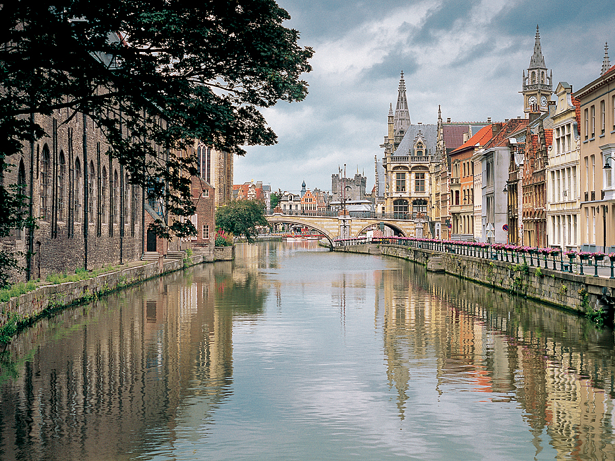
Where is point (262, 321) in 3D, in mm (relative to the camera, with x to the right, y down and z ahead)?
(-1952, 3946, 32093)

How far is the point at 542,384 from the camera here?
18737 mm

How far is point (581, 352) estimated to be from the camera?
23.0m

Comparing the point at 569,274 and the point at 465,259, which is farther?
the point at 465,259

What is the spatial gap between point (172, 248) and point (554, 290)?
1933 inches

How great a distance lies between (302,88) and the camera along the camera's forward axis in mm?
17578

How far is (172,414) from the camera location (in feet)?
51.1

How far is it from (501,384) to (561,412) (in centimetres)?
288

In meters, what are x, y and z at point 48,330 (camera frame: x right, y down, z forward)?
(-9.39, 3.62, 26.73)

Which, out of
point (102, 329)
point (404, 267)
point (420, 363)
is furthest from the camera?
point (404, 267)

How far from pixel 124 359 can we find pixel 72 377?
117 inches

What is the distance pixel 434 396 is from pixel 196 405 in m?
5.58

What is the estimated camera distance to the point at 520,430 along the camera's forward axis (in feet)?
48.1

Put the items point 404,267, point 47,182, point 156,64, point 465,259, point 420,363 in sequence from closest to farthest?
1. point 156,64
2. point 420,363
3. point 47,182
4. point 465,259
5. point 404,267

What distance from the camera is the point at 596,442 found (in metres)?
13.8

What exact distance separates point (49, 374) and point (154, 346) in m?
5.24

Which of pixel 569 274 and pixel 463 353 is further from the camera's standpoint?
pixel 569 274

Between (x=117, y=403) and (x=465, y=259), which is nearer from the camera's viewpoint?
(x=117, y=403)

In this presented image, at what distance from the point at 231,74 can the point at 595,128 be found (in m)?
33.8

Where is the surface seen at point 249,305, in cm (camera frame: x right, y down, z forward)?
(-302, 393, 3837)

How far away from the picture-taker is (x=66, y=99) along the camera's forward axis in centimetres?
3753

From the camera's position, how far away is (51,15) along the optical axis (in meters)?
14.5

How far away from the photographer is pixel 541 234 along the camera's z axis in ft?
188
